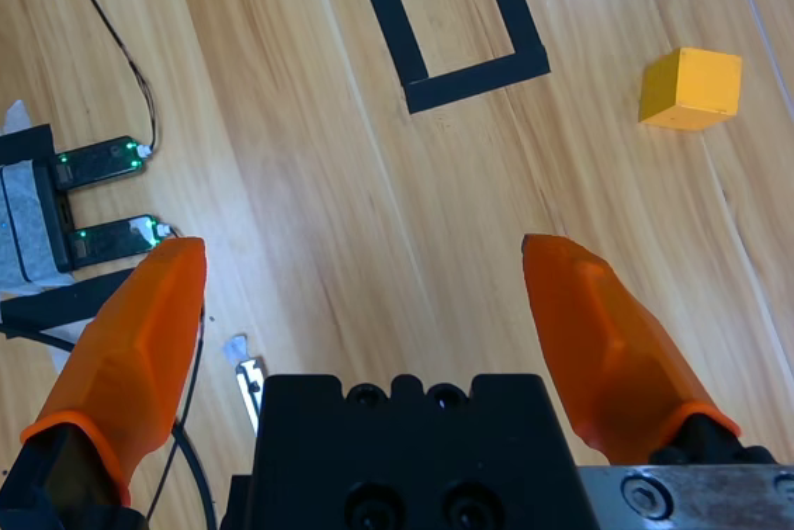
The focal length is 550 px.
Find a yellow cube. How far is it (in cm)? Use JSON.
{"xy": [692, 86], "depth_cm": 33.7}
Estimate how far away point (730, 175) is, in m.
0.374
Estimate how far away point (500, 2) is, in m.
0.375
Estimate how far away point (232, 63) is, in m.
0.364
